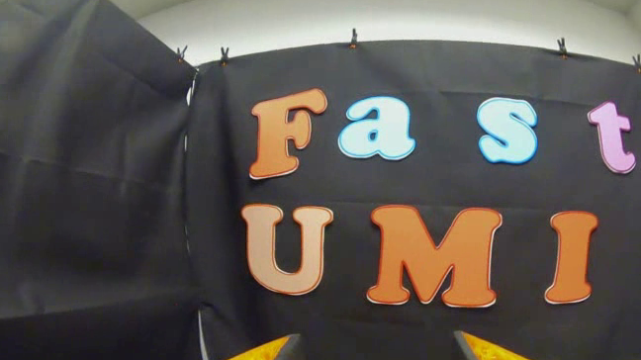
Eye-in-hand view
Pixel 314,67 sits 108 cm from the camera.
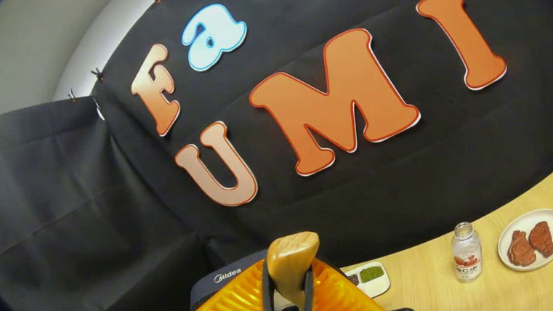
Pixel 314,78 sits 55 cm from the camera.
